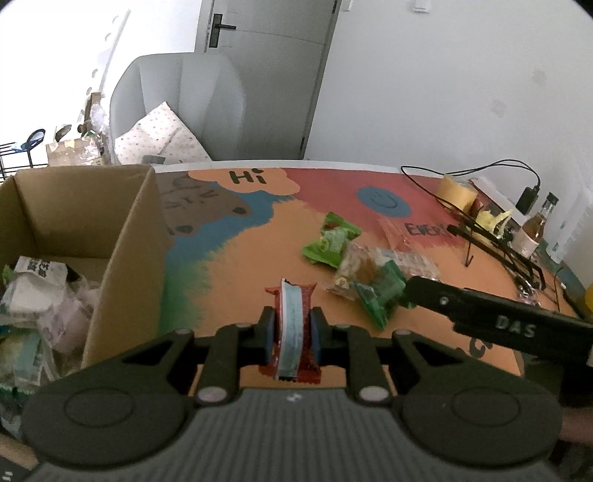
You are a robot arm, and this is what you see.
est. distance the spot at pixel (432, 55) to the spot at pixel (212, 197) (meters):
1.106
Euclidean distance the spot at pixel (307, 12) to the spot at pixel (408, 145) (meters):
1.178
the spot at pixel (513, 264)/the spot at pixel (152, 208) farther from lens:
spot at pixel (513, 264)
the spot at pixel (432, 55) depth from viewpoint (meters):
0.825
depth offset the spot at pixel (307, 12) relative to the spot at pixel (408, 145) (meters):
0.219
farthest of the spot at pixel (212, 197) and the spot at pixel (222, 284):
spot at pixel (212, 197)
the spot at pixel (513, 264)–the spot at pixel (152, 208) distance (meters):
0.500
